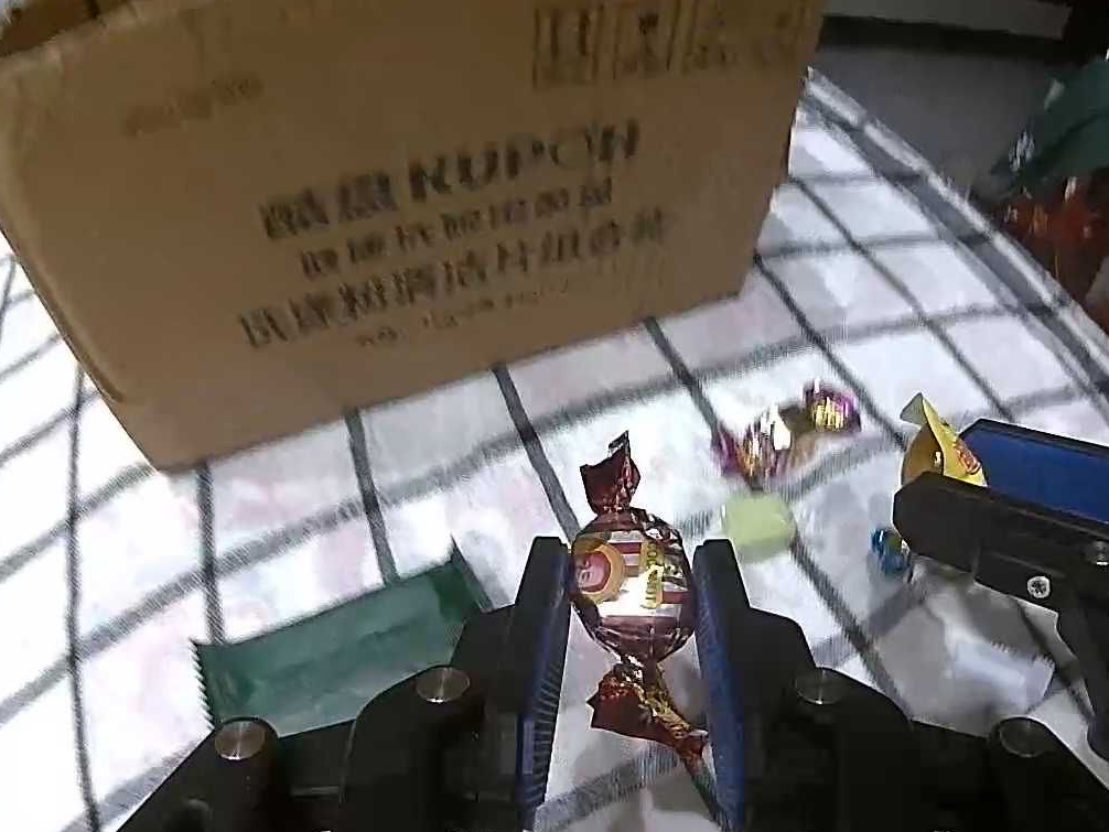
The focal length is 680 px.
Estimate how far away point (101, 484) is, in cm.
18.7
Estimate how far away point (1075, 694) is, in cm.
17.7
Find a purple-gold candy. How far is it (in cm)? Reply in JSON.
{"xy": [788, 424], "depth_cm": 21.4}
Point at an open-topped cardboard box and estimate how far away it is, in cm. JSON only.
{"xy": [408, 169], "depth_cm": 15.4}
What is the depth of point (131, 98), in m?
0.102
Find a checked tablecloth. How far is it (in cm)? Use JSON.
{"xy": [88, 521], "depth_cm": 17.8}
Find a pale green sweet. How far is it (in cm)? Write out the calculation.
Position in the image: (757, 527)
Opposite edges: (740, 491), (773, 557)
Size in the image = sqrt((773 - 740)^2 + (557 - 491)^2) = 74 px
Actual size: about 2.3 cm
Distance from the camera = focal length * actual size / size in the image = 680 * 2.3 / 74 = 21.1 cm
